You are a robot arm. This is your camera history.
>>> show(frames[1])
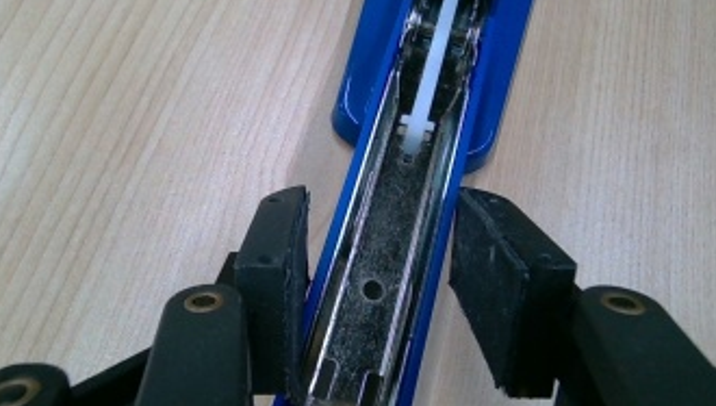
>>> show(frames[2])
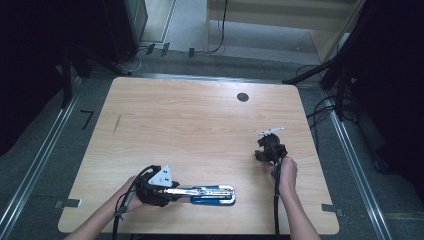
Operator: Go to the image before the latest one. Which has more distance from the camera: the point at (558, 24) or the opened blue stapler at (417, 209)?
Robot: the point at (558, 24)
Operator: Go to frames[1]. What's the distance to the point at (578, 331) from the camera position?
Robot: 0.069 metres
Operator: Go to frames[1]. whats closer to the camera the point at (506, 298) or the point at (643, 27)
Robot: the point at (506, 298)
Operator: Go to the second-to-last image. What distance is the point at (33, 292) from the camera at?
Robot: 0.124 metres
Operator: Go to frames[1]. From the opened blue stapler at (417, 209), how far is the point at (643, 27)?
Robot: 0.128 metres
